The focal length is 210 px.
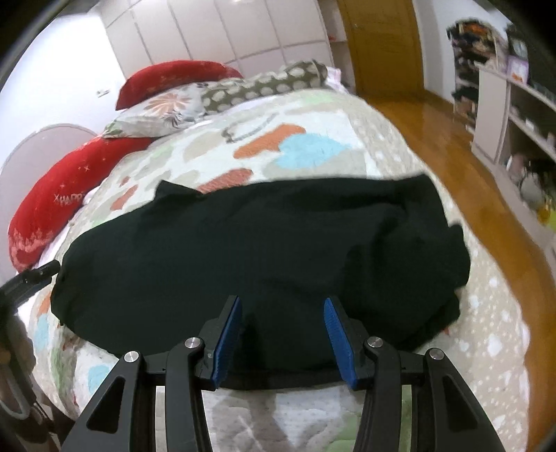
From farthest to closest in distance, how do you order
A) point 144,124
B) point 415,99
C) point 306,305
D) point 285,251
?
point 415,99
point 144,124
point 285,251
point 306,305

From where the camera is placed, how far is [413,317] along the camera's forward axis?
102 millimetres

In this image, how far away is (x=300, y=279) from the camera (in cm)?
14.0

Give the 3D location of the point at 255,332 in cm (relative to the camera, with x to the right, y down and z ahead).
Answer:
(-1.5, 5.4, 12.7)

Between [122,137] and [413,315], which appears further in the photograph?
[122,137]

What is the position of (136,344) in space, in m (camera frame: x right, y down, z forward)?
(-0.123, 0.084, 0.140)

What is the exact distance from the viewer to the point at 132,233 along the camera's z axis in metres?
0.220

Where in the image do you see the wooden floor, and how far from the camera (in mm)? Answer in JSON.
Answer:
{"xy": [434, 118], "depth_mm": 1409}

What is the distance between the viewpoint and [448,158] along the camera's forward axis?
1.020 meters

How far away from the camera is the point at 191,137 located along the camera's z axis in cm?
47.1

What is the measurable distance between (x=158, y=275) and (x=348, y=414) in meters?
0.186

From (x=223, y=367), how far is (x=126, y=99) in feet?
3.246

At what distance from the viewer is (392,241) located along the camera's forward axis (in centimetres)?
13.0

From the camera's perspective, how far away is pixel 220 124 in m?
0.481

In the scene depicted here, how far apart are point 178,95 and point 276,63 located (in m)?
1.450

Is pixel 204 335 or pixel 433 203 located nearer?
pixel 204 335

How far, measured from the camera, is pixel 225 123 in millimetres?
475

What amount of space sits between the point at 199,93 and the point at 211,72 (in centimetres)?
16.8
